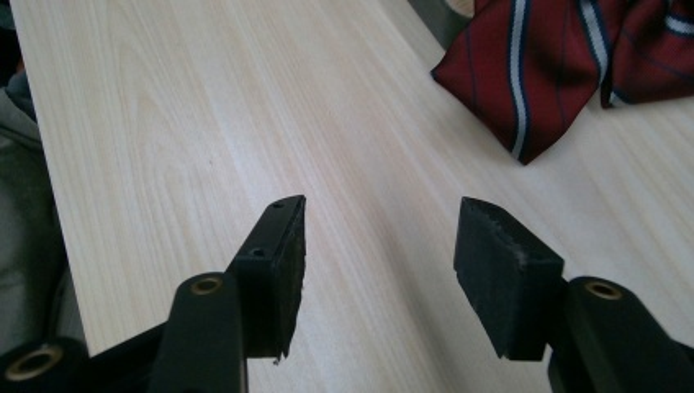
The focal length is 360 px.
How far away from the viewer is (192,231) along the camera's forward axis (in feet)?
0.605

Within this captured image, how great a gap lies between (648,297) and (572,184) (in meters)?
0.054

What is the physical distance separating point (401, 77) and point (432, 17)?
0.033 metres

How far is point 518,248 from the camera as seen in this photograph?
0.237ft

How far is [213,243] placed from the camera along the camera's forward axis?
18.1 cm

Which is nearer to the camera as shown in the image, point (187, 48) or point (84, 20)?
point (187, 48)

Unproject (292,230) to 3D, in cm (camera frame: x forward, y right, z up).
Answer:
(8.6, -1.3, -0.8)

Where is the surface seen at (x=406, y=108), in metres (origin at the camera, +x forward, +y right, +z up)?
(0.180, 0.030, 0.044)

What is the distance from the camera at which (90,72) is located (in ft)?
0.724

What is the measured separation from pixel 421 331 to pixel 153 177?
161mm

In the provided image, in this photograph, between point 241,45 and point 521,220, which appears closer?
point 521,220

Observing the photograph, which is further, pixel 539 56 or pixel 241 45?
pixel 241 45

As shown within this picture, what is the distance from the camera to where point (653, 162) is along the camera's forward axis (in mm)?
156

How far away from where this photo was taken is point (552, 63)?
14.8cm

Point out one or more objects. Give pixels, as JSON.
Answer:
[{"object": "striped tie", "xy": [532, 74]}]

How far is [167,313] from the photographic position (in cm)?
17.7

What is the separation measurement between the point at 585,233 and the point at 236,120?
179 mm

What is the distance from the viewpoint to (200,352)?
53 millimetres
